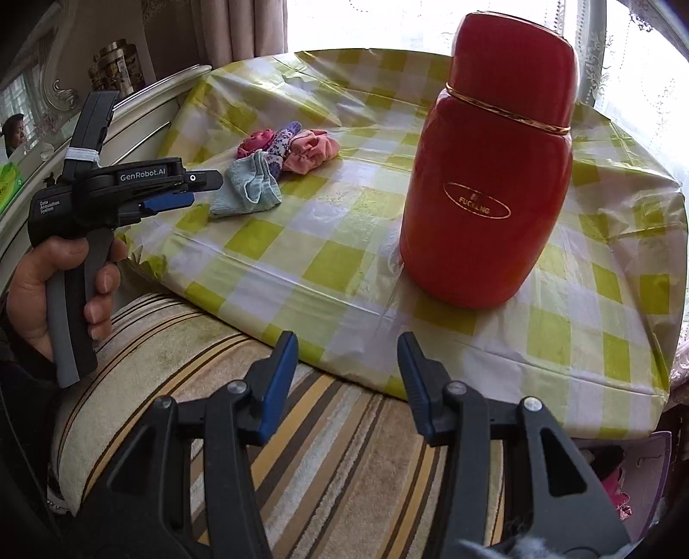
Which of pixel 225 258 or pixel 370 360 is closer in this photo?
pixel 370 360

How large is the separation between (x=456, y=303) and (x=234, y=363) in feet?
0.628

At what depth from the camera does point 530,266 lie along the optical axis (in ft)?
0.595

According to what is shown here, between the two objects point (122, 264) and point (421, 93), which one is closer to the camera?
point (122, 264)

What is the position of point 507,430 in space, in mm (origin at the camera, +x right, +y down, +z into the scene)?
(50, 52, 61)

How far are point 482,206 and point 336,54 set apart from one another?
619 mm

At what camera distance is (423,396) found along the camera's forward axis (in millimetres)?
76

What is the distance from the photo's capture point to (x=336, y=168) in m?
0.384

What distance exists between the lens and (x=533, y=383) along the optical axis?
17.1 centimetres

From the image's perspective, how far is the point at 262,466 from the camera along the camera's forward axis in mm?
117

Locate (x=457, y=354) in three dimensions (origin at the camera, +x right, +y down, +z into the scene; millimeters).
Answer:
(90, 72, 198)

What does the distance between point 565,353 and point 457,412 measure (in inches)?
8.51

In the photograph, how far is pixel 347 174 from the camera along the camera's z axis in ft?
1.220

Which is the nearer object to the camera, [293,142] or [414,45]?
[293,142]

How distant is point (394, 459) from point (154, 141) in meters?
0.596

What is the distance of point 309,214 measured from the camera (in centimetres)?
31.8

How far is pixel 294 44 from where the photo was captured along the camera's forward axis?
0.526 meters
